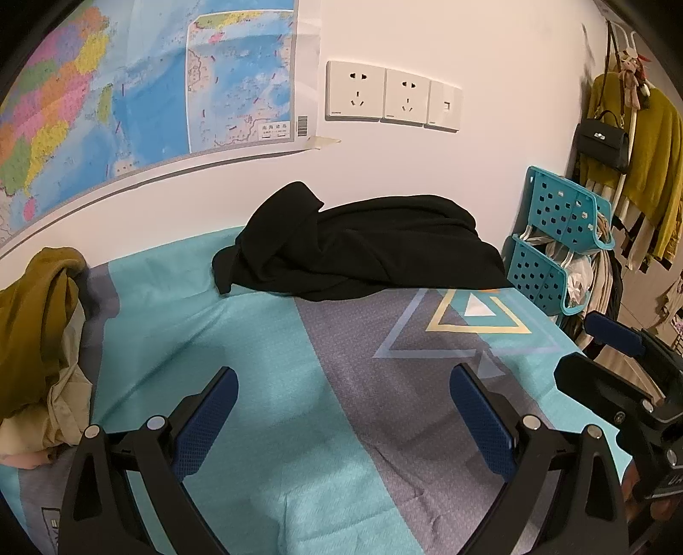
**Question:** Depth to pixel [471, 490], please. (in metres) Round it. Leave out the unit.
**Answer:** 0.14

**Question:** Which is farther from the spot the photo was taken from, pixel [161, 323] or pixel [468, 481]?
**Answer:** pixel [161, 323]

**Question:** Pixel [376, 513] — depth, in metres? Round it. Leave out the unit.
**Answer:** 0.13

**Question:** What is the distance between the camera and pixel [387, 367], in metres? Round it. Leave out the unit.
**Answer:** 0.24

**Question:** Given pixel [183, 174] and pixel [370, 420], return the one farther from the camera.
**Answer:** pixel [183, 174]

